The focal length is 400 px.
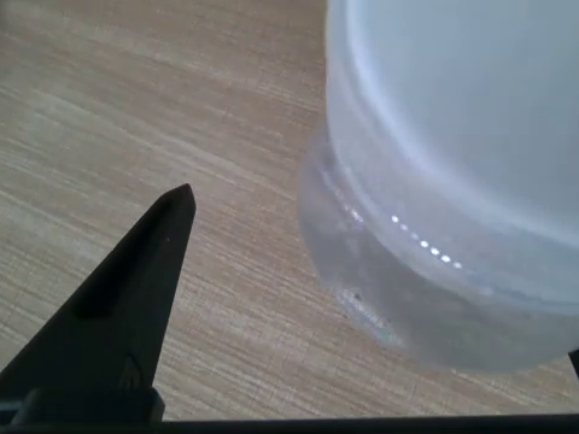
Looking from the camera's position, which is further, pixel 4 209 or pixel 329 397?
pixel 4 209

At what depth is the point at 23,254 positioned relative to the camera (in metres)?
0.251

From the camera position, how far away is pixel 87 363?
0.070m

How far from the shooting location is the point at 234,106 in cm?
26.3

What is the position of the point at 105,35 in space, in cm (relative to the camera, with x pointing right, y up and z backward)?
(-13.3, 13.2, -29.4)

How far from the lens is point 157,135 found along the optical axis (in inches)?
10.37

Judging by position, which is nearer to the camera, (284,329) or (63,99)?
(284,329)

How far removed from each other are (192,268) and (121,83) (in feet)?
0.470

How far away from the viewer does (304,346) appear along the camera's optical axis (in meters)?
0.214

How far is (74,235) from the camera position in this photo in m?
0.250

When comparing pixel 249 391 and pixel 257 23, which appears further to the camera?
pixel 257 23

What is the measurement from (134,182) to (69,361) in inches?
7.86

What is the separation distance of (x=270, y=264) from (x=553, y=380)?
16.0cm

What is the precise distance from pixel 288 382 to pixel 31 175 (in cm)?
21.1

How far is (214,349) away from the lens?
8.65 inches

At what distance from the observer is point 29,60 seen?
29.5cm

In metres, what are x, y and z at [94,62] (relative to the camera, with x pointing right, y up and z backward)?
(-0.138, 0.110, -0.288)
